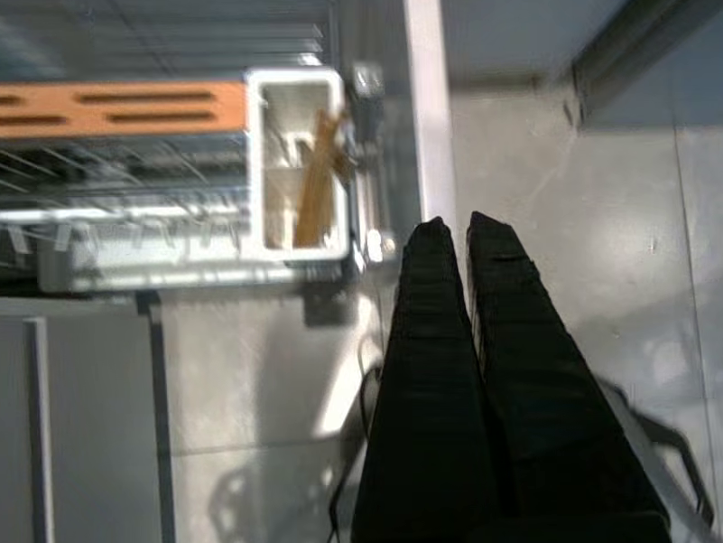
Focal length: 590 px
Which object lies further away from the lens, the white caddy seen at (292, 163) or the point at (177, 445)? The point at (177, 445), I'd say.
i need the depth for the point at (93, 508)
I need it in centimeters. About 69.8 centimeters from the camera.
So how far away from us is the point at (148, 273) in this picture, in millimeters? Its depth is about 956 millimeters.
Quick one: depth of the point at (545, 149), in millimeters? Roughly 1008 millimeters from the viewpoint.
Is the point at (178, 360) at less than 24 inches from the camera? No
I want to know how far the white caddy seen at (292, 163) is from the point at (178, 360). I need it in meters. ~0.592 meters
